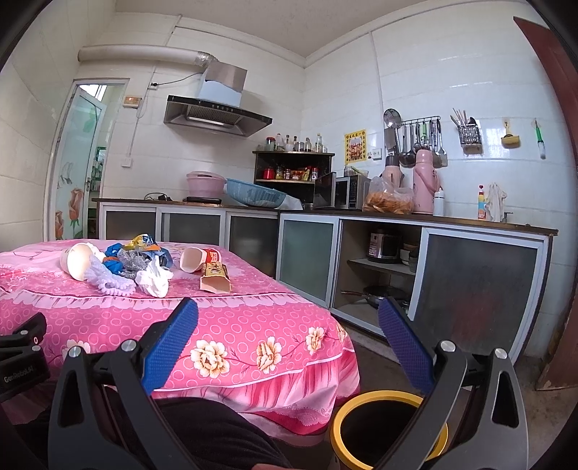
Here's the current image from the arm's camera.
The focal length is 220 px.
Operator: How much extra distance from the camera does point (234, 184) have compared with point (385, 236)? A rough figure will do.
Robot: Roughly 0.4 metres
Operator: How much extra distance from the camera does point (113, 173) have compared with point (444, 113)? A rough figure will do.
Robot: Roughly 0.3 metres
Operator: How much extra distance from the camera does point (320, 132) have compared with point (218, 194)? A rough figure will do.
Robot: Roughly 0.5 metres
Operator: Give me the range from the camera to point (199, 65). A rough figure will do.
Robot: Roughly 1.6 metres
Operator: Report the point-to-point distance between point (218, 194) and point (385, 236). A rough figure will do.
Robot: Roughly 1.3 metres
